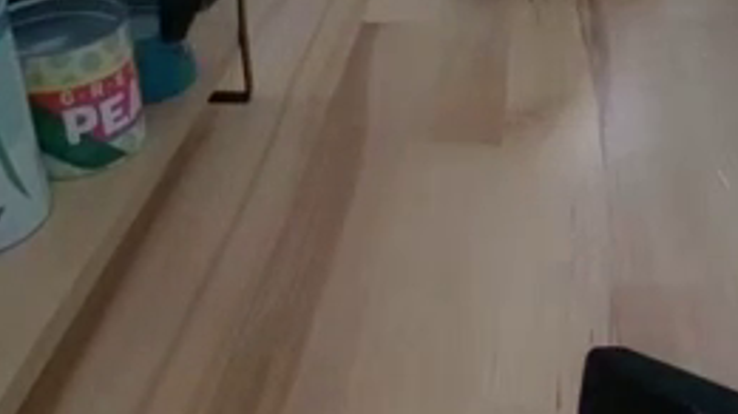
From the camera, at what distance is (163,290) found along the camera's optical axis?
0.38 m

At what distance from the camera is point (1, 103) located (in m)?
0.30

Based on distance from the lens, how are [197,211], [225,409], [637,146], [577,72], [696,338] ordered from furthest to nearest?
[577,72] → [637,146] → [197,211] → [696,338] → [225,409]

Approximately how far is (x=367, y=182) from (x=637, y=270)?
0.421 feet

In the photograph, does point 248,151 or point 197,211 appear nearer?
point 197,211

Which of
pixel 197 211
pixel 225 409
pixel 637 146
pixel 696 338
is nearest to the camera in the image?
pixel 225 409

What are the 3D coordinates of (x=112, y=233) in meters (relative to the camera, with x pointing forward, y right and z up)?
(0.344, -0.099, -0.010)

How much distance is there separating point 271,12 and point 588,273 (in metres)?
0.33

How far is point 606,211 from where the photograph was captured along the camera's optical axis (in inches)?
16.83

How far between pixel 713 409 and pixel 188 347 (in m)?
0.28

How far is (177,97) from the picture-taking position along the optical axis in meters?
0.44

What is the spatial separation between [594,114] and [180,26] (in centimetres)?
22.1

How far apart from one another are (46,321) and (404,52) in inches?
12.98

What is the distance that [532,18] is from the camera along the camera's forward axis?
2.002 ft

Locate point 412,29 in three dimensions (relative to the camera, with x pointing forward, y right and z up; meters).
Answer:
(0.600, 0.025, 0.112)

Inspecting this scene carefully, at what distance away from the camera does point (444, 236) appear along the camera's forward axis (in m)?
0.41

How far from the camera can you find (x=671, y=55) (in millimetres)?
559

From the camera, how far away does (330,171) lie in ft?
1.50

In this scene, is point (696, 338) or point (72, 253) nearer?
point (72, 253)

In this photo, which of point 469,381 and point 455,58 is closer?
point 469,381

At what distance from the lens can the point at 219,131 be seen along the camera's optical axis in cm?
49.4

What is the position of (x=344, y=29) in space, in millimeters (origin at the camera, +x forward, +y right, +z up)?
(604, -18, 114)
